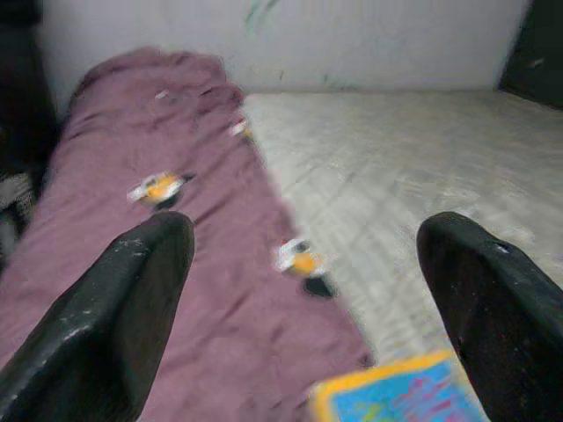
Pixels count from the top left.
Q: Which of these two is further from the camera: the surface at (550,360), the surface at (461,163)?
A: The surface at (461,163).
Q: I'd like the distance from the camera to the surface at (516,374). Roughly is fine. Spell it out.
A: Sixty-three millimetres.
Q: Work out how far the surface at (488,404) is from the camera's viewpoint. Roughly is fine. Spell it out.
A: Seventy-one millimetres.
Q: Relative to the surface at (119,306), how far back does the surface at (91,204) sit? Roughly is fine. Spell it out.
A: Five hundred sixty millimetres.
Q: Less than 1100 millimetres from the camera: is that where the surface at (369,336) is?
A: Yes.
Q: Any idea how far the surface at (119,306) is from the surface at (461,163)? Roughly is fine. Spell it out.
A: Nine hundred seventy-nine millimetres.
